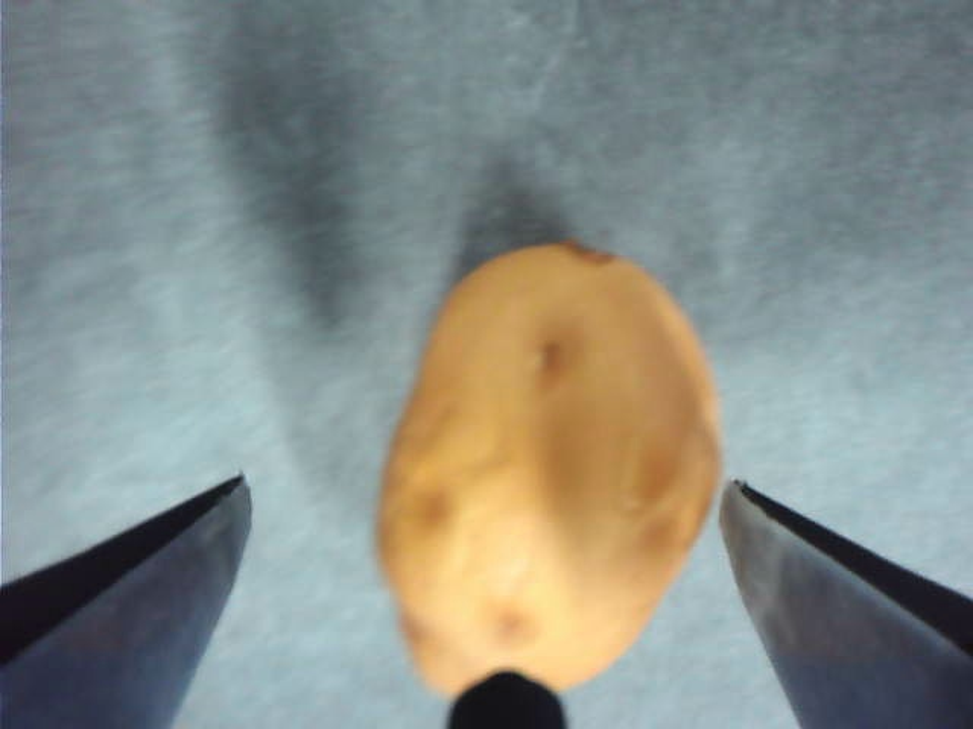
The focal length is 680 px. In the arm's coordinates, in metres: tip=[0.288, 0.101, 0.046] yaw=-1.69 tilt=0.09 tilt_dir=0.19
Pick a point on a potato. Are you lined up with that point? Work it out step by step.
Potato: at (555, 465)
Spot straight below the gripper: (498, 494)
Gap right in the picture ≈ 0.010 m
Gap up in the picture ≈ 0.012 m
Picture right, in the arm's axes = (cos(yaw), sin(yaw)) = (cos(-1.69), sin(-1.69)) = (-0.119, -0.993)
Picture up, in the arm's axes = (-sin(yaw), cos(yaw)) = (0.993, -0.119)
Move = gap right × picture right + gap up × picture up = 0.010 × (-0.119, -0.993) + 0.012 × (0.993, -0.119) = (0.011, -0.011) m
New position = tip + move = (0.288, 0.101) + (0.011, -0.011) = (0.299, 0.090) m
Length of the move = √(0.011² + (-0.011)²) = 0.016 m
Lined up (within 0.02 m)? 0.016 < 0.02, so yes
